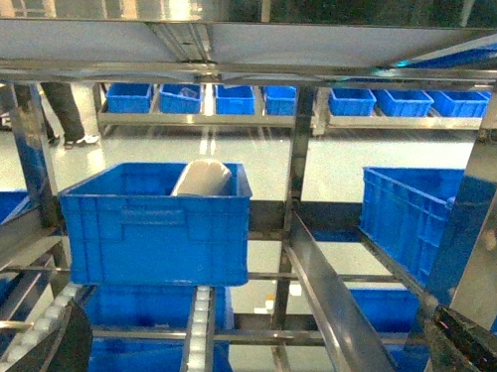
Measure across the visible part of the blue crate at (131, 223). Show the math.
Actual span ~ 30.3 cm
Edge pixels: (66, 223), (247, 224)
Apparent span = sqrt((247 - 66)**2 + (224 - 223)**2) = 181 px
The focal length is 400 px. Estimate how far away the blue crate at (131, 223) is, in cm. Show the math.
Distance = focal length * actual span / apparent span = 400 * 30.3 / 181 = 67.0 cm
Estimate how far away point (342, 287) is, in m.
0.60
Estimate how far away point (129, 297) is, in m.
1.24
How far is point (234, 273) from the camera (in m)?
0.70
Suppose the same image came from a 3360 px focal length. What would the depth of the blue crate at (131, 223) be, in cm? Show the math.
Distance = focal length * actual span / apparent span = 3360 * 30.3 / 181 = 562.5 cm
